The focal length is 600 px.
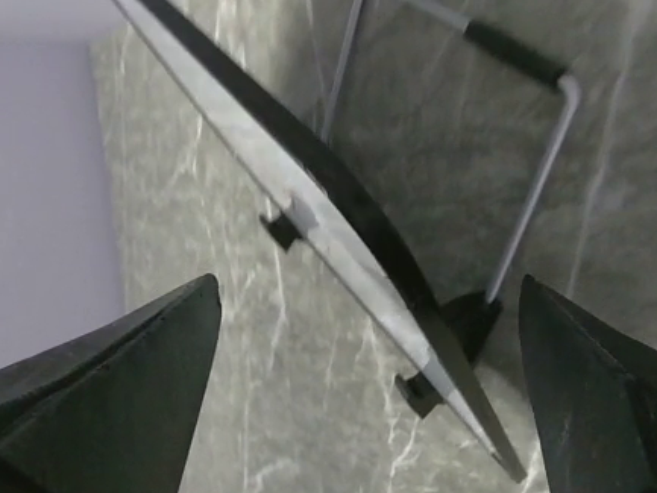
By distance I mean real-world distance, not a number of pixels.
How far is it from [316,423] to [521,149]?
0.284m

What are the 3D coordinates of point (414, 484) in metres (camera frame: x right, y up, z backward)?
(0.052, -0.143, -0.360)

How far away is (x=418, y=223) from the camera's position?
1.028 feet

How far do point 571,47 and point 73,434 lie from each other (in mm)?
209

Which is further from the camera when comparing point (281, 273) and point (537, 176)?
point (281, 273)

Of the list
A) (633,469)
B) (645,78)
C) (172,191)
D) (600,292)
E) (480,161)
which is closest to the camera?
(633,469)

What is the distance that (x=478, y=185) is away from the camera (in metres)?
0.272

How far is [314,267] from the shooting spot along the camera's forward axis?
0.411m

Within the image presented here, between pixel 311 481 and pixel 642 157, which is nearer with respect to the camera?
pixel 642 157

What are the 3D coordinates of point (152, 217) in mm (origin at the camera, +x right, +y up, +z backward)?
(-198, 34, -697)

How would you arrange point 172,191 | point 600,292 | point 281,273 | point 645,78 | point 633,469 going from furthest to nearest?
point 172,191
point 281,273
point 600,292
point 645,78
point 633,469

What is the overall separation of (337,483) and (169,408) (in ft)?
1.121

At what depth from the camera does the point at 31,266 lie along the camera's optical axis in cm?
83.4

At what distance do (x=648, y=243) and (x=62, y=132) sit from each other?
797 millimetres

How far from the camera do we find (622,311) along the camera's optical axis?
22.1cm

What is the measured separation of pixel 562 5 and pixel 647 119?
0.187ft

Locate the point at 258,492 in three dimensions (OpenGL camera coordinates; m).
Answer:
(-0.064, -0.229, -0.574)

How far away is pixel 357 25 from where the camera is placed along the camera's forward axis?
0.326 metres

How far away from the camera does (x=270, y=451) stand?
0.533 metres

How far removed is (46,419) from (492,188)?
21.8 cm

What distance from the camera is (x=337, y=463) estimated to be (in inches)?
17.16

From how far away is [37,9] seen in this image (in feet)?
1.988

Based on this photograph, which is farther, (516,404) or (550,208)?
(516,404)
